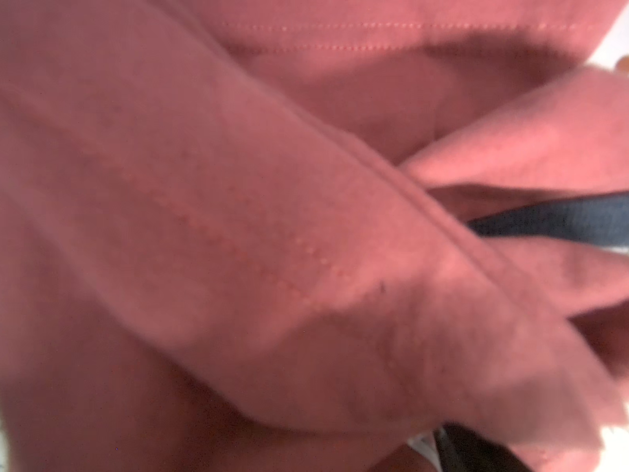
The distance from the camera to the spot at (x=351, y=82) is 0.075 m.
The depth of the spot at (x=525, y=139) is 0.059 m.
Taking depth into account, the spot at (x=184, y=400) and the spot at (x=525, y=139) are 0.098 m apart.
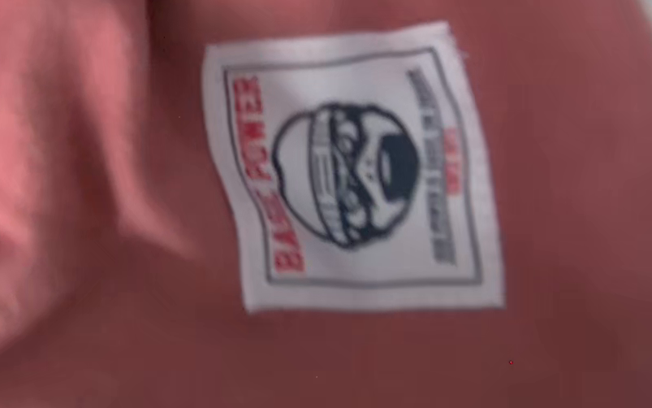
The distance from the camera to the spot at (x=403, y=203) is 0.073 m.
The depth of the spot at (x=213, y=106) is 0.068 m.
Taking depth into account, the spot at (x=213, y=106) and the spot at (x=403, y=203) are 0.027 m apart.
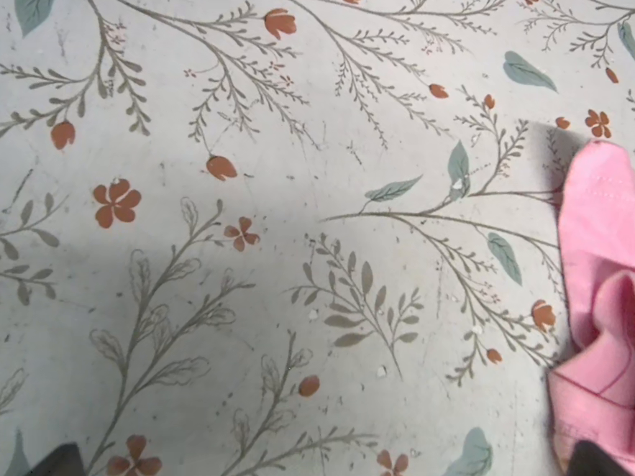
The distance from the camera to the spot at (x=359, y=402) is 0.175 m.
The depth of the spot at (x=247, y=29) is 0.208 m.
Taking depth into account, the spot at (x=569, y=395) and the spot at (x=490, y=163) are 0.095 m apart.
